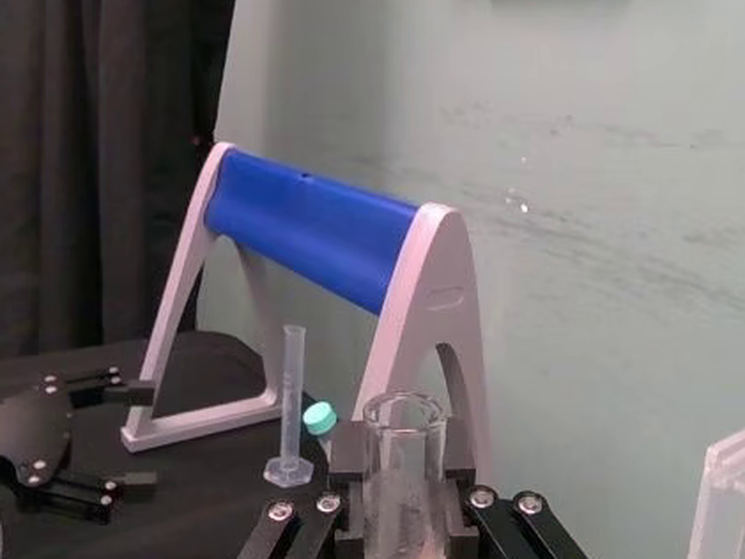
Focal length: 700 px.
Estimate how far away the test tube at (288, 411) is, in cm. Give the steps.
Physical span: about 13.9 cm
Opposite edges: (288, 326), (288, 487)
Span in the image = 487 - 326 = 161 px
Depth = focal length * physical span / span in the image = 700 * 13.9 / 161 = 60.4 cm
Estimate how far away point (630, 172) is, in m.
0.718
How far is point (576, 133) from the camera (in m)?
0.770
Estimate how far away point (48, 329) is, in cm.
106.3
